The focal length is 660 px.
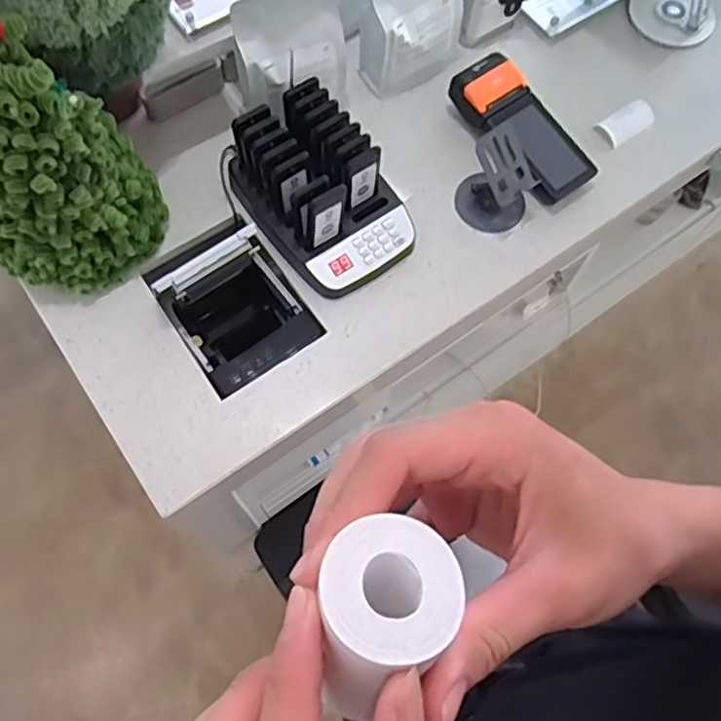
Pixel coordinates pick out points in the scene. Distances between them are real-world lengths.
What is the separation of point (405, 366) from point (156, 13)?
59.7cm

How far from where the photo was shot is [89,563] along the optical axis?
1354 millimetres

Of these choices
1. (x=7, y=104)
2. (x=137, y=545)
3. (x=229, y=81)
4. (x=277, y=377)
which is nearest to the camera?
(x=7, y=104)

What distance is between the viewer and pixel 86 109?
0.634 meters

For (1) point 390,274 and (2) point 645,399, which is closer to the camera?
(1) point 390,274

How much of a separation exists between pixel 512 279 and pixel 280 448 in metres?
0.433

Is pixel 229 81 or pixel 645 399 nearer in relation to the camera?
pixel 229 81

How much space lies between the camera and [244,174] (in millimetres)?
793

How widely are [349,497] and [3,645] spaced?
136.4cm

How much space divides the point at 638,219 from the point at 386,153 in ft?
2.087

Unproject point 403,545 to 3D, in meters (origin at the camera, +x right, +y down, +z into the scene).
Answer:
(0.014, 0.058, 0.208)

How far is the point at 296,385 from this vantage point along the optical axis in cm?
73.7

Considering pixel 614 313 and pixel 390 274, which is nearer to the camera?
pixel 390 274

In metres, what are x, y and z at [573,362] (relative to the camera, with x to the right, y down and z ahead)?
(0.474, 0.005, 1.478)

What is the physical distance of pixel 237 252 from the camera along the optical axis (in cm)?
72.4

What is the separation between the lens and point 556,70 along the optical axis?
0.899 m

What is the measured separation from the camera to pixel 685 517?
27.6 centimetres

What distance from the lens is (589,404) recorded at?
4.399 ft

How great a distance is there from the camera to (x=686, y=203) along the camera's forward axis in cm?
126.4

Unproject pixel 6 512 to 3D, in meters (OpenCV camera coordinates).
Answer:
(-0.734, 0.316, 1.377)

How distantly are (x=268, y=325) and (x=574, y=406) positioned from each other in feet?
2.508

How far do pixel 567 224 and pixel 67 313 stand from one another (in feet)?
1.995

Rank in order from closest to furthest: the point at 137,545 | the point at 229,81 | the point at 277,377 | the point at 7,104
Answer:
the point at 7,104
the point at 277,377
the point at 229,81
the point at 137,545
